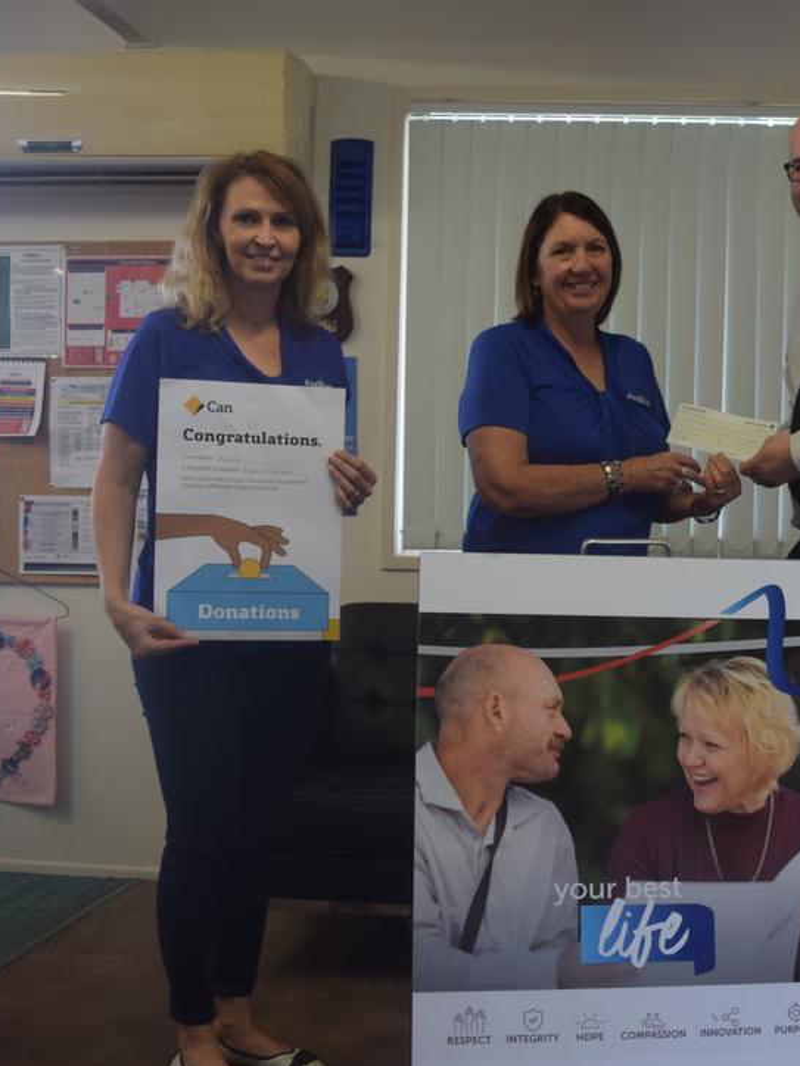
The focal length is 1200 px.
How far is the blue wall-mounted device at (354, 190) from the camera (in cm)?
336.9
